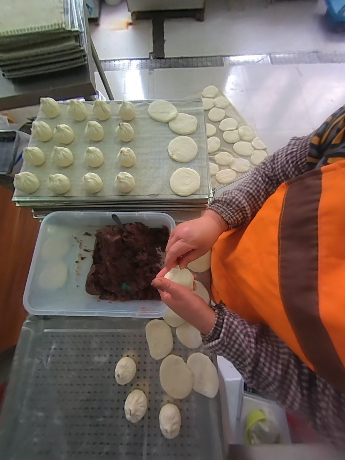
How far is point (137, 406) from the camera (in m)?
0.374
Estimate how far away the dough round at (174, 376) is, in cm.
42.2
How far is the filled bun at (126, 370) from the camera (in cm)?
42.1
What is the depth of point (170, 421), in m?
0.362
